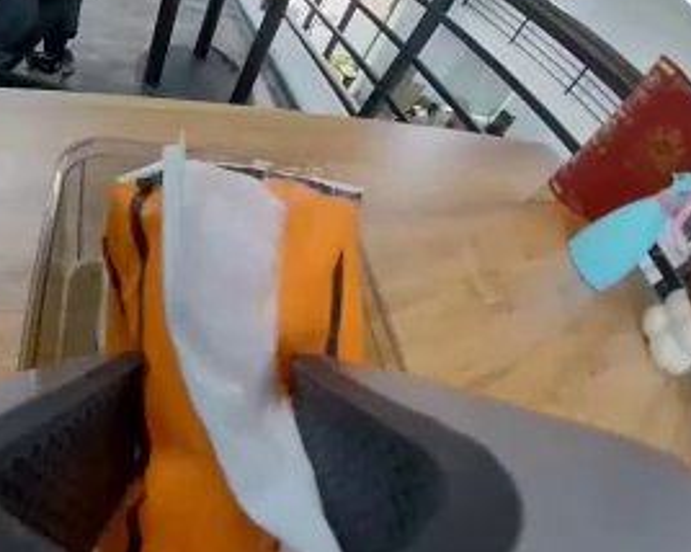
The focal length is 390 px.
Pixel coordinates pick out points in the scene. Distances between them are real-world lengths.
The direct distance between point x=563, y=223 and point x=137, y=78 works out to 158cm.
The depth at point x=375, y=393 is 10cm.
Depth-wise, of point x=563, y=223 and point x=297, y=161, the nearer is point x=297, y=161.
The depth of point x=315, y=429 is 11cm.
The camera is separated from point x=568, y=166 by 63cm.
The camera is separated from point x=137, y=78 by 133cm.
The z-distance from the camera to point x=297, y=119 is 39cm.
